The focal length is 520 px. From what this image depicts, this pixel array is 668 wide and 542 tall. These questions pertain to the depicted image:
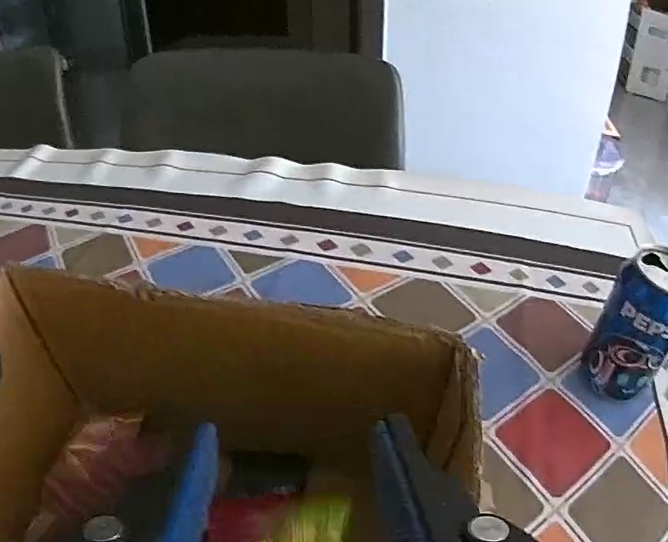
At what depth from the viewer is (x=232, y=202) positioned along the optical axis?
54.7 centimetres

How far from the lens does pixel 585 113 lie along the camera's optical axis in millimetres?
1213

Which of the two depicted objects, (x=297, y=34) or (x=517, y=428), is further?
(x=297, y=34)

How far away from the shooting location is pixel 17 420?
0.25 m

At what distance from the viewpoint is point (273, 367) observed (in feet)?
0.78

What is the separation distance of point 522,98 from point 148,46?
1093 millimetres

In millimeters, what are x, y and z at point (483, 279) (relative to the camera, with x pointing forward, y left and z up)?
(460, -135, -7)

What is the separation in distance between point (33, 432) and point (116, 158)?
45.2cm

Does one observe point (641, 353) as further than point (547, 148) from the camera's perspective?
No

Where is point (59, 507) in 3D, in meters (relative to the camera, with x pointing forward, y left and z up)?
(0.252, 0.157, -0.137)

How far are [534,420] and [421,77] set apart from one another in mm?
1087

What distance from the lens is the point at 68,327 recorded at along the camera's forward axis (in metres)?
0.25

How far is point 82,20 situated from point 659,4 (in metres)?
3.20

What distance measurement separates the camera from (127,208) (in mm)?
540

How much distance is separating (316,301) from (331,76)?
1.005ft

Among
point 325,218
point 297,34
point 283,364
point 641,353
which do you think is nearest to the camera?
point 283,364

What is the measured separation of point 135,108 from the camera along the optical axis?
2.100ft

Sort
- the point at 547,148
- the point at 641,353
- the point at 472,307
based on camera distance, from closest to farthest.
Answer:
1. the point at 641,353
2. the point at 472,307
3. the point at 547,148

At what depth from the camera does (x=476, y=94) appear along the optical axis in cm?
125.1

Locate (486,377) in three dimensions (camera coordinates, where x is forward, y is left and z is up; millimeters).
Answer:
(376, -115, -79)

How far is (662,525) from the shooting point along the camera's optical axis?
27.5 centimetres

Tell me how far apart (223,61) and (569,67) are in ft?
3.06

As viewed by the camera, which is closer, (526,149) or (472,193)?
(472,193)
